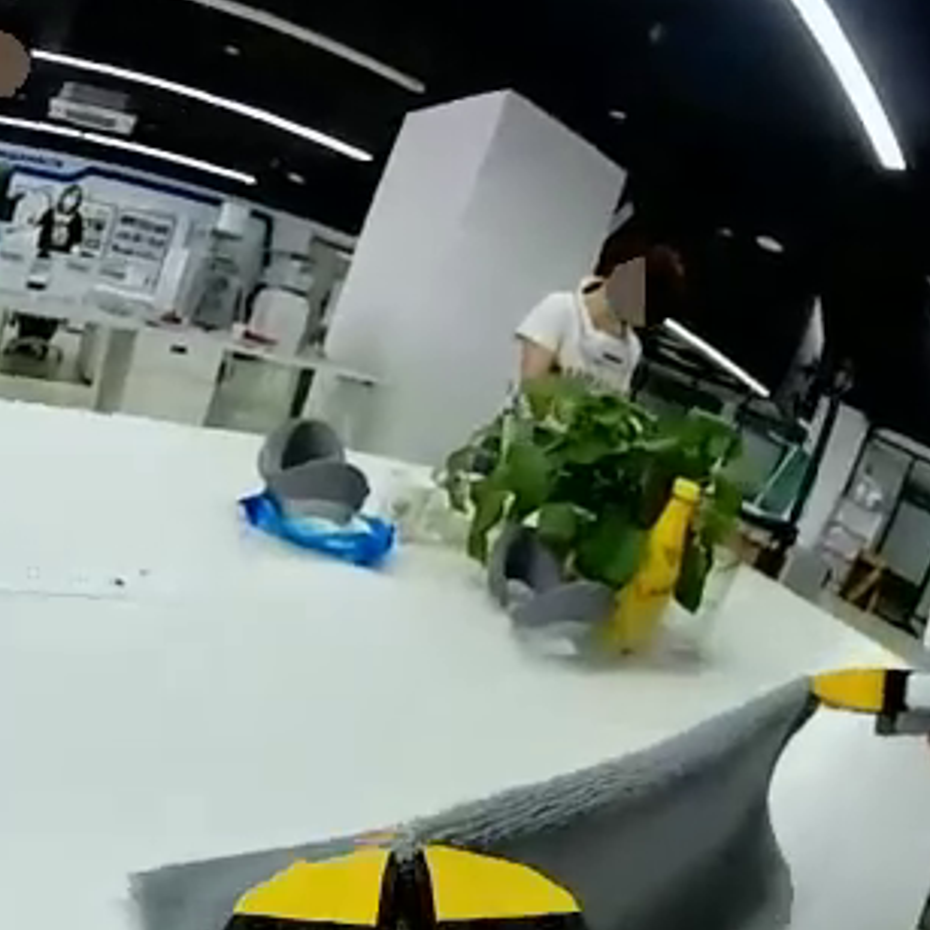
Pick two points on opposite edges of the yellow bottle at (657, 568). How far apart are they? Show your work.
Real size: about 20.3 cm
Endpoints: (617, 650), (698, 487)
Size in the image = sqrt((698 - 617)^2 + (650 - 487)^2) = 182 px
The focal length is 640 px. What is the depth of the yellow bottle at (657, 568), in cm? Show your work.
Distance = focal length * real size / size in the image = 640 * 20.3 / 182 = 71.4 cm
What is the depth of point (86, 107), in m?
4.242
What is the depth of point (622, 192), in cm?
363.1
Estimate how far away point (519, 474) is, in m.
0.737
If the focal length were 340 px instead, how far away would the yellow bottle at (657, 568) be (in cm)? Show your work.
Distance = focal length * real size / size in the image = 340 * 20.3 / 182 = 37.9 cm
